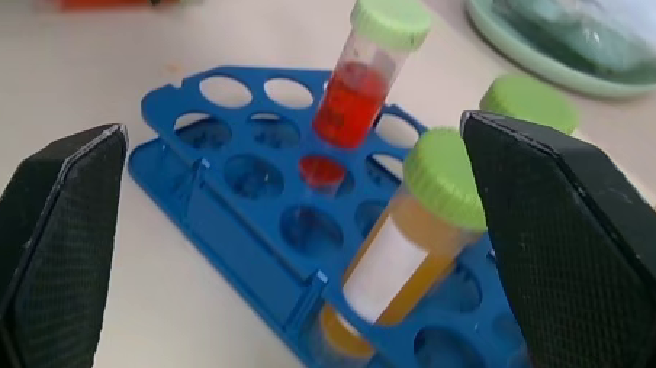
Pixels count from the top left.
Tell me the width of the white label seen at x=385, y=268 in the real world. Use cm.
1.6

closer to camera: the green cap seen at x=394, y=21 or the white label seen at x=385, y=268?
white label

